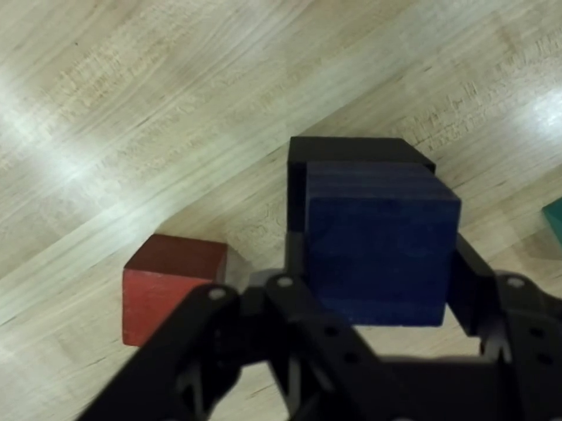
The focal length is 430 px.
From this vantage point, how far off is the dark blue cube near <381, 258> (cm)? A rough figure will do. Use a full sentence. The depth of the dark blue cube near <381, 258> is 15 cm.
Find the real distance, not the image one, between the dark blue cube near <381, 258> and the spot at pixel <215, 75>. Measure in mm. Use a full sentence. The dark blue cube near <381, 258> and the spot at pixel <215, 75> are 155 mm apart.
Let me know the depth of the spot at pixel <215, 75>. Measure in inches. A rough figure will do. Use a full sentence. From where the picture was taken, the spot at pixel <215, 75> is about 10 in away.
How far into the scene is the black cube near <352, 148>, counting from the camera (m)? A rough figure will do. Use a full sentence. The depth of the black cube near <352, 148> is 0.22 m.
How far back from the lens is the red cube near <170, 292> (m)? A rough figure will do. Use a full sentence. The range from the camera to the red cube near <170, 292> is 0.24 m.
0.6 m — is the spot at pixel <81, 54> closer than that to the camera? yes
